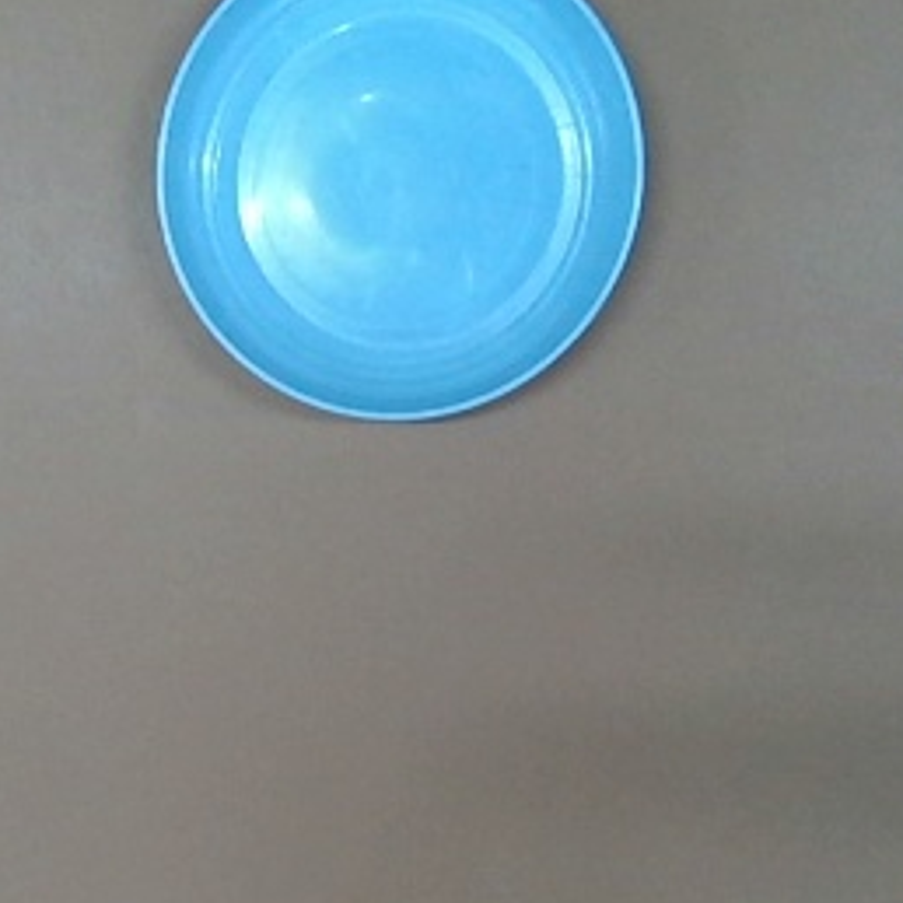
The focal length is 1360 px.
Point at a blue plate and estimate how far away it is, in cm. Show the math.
Location: (397, 166)
Opposite edges: (155, 171), (645, 171)
Span in pixels = 645 − 155 = 490 px
Physical span ≈ 20.2 cm
Depth = focal length × physical span ÷ span in pixels = 1360 × 20.2 ÷ 490 = 56.1 cm
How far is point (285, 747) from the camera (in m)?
0.63
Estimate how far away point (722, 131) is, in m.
0.57
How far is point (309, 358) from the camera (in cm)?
58.2
